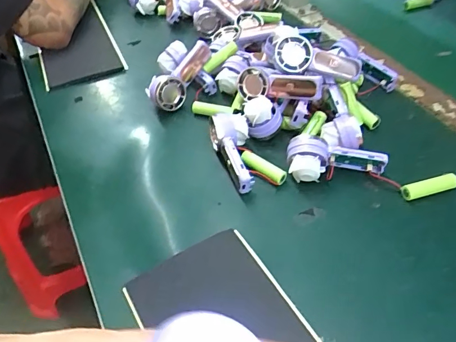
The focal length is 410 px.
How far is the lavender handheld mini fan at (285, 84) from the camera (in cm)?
44.2
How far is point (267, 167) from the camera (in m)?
0.404
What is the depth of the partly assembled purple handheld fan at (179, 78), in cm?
50.8
